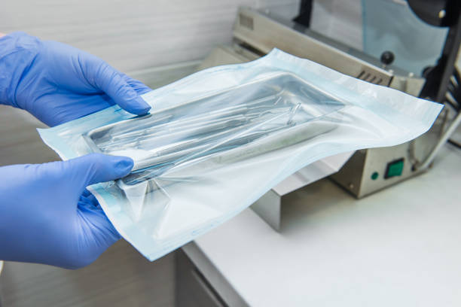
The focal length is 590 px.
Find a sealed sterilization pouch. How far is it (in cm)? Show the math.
Position in the image: (232, 143)
Edge pixels: (90, 188), (437, 104)
Size in the image = sqrt((437 - 90)**2 + (188 - 104)**2) = 357 px
Real size ~ 31.0 cm
Depth = focal length * real size / size in the image = 590 * 31.0 / 357 = 51.2 cm
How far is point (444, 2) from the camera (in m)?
0.573
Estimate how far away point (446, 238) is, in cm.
58.3
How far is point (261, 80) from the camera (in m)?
0.584
